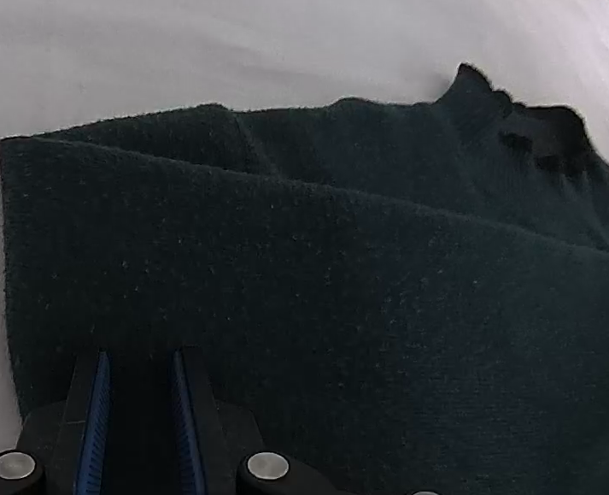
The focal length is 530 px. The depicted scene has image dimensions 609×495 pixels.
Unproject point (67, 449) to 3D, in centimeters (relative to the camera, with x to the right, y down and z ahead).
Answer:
(-3.9, 3.6, 7.9)

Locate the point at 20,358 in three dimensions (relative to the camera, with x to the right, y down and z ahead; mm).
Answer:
(-73, 30, 121)

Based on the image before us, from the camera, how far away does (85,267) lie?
0.137m

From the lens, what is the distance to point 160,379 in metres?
0.132

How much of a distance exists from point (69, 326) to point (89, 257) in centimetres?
2.1

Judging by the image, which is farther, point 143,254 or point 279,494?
point 143,254

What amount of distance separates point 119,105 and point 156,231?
7.8cm

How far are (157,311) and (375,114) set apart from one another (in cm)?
14.5

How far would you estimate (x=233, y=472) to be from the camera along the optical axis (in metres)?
0.083

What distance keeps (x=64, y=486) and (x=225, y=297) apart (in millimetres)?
84

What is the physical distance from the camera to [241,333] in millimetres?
148

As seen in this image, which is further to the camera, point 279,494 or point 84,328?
point 84,328

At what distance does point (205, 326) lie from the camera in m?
0.144

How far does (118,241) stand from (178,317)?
0.092 ft

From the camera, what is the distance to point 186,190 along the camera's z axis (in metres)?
0.157

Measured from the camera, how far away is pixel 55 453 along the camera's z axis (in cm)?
7.8

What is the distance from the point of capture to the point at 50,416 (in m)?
0.087

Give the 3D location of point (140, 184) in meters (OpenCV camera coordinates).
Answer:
(-0.049, -0.019, 0.151)

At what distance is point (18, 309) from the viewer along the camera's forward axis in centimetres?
12.5

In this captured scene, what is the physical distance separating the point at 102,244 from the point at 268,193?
0.185 ft
